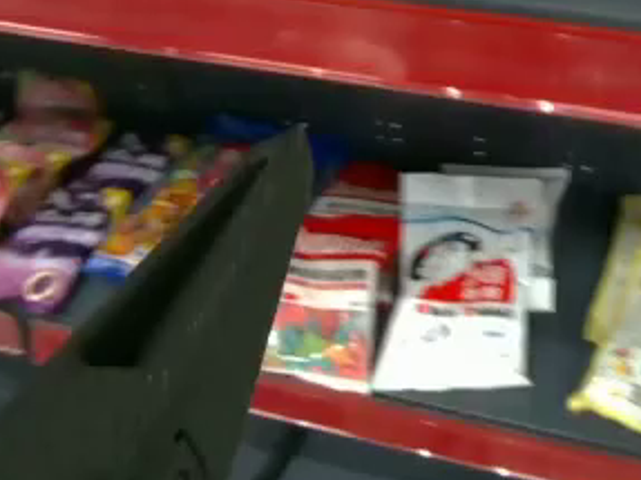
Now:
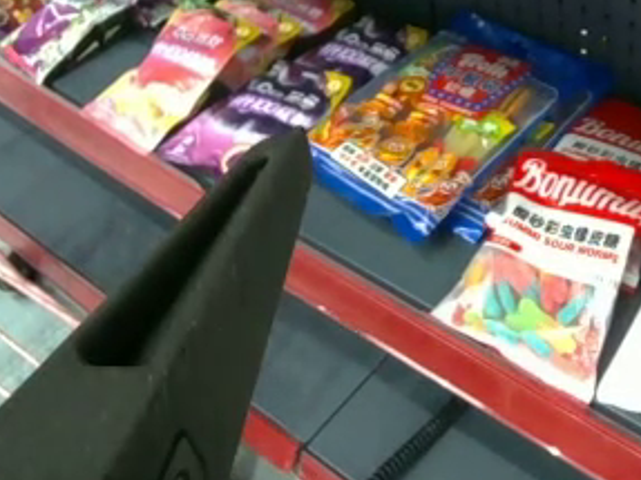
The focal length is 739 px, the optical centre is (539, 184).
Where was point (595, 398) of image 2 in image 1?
[373, 389]
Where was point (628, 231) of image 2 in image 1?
[371, 264]
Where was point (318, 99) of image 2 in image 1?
[102, 215]
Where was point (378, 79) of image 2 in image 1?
[153, 187]
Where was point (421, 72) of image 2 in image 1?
[188, 174]
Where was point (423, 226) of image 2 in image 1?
hidden
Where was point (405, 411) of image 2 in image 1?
[247, 456]
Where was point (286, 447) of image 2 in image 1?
out of view
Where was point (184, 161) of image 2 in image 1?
out of view
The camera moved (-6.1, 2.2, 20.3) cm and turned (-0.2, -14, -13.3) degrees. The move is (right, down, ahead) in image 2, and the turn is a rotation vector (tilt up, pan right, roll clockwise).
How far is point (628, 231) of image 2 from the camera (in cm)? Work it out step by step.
Same point in image 1: (371, 264)
Lens distortion: small
Without the rotation = (371, 264) rotated by (0.2, 14, 13.3) degrees = (540, 240)
Shift in x = 540 - 628 = -88 px
Pixels from centre = 540 - 539 = 1 px
Depth = (focal length × move right - pixels from centre × move ahead) / shift = (739 × (-6.1) - 1 × 20.3) / (-88) = (-4507.9 - 20.3) / (-88) = -4528.2 / (-88) = 51.5 cm
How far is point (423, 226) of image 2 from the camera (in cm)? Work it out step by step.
Same point in image 1: hidden, so can't triangulate
Estimated depth ≈ 55.3 cm
